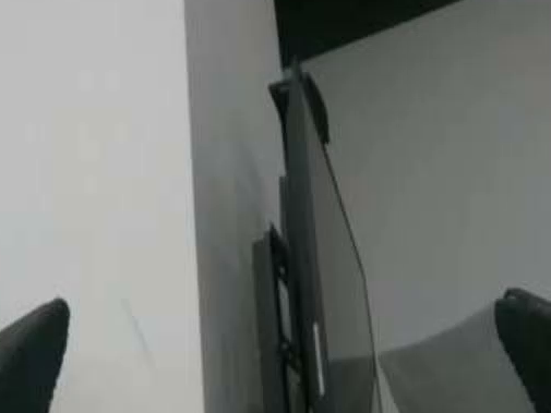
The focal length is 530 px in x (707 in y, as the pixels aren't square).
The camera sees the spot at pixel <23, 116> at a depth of 42 in.
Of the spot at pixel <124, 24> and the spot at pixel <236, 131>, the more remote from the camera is the spot at pixel <236, 131>.
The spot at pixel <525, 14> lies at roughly 111 in from the camera.
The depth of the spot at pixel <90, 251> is 37 in.
